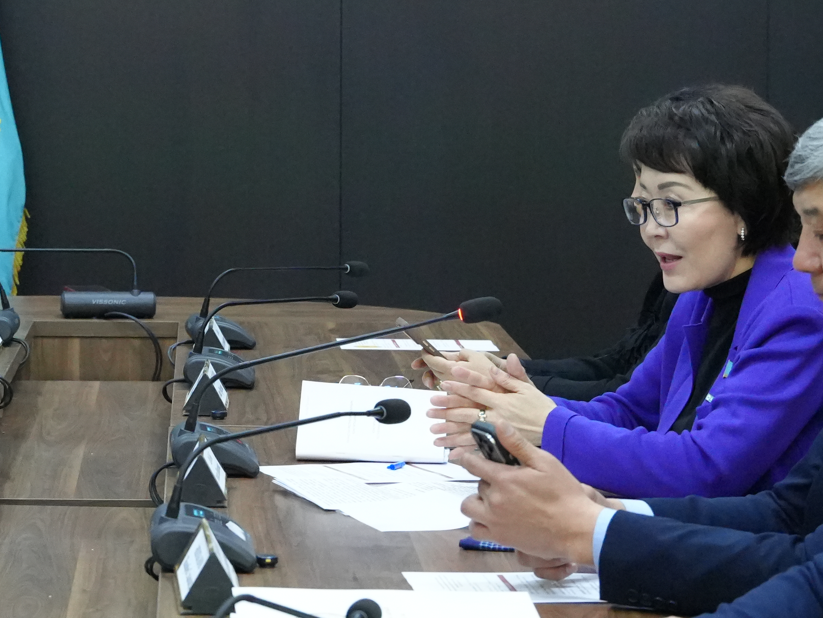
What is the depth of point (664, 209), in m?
4.982
